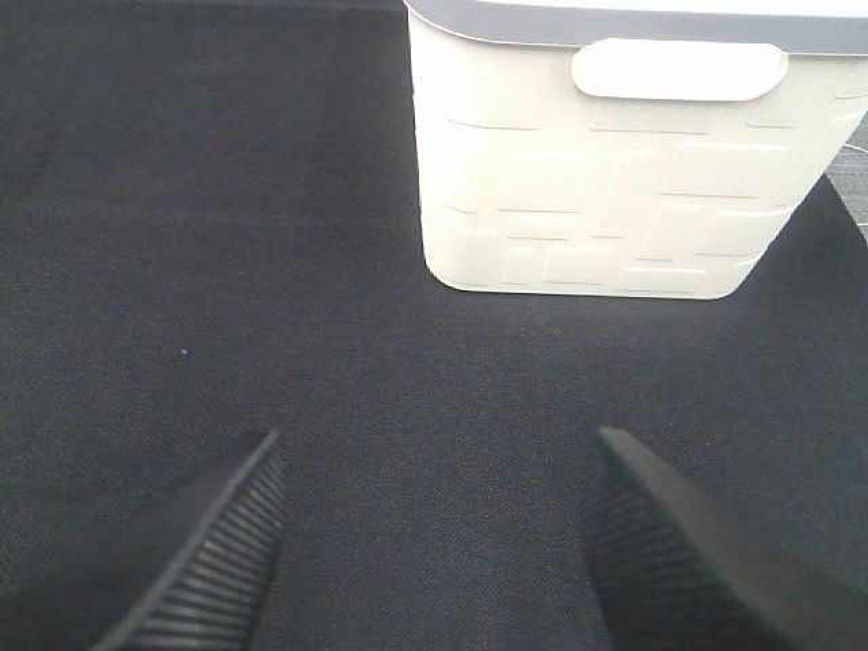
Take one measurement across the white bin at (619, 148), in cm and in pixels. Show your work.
Real size ~ 20.8 cm
Opposite edges: (418, 149), (837, 149)
Apparent size = 837 - 418 = 419 px
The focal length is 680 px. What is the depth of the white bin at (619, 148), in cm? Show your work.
Depth = focal length * real size / apparent size = 680 * 20.8 / 419 = 33.8 cm
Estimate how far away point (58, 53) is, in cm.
60.3
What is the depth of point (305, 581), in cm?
33.0
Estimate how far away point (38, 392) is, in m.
0.390
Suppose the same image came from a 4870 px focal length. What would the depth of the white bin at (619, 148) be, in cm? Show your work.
Depth = focal length * real size / apparent size = 4870 * 20.8 / 419 = 241.8 cm
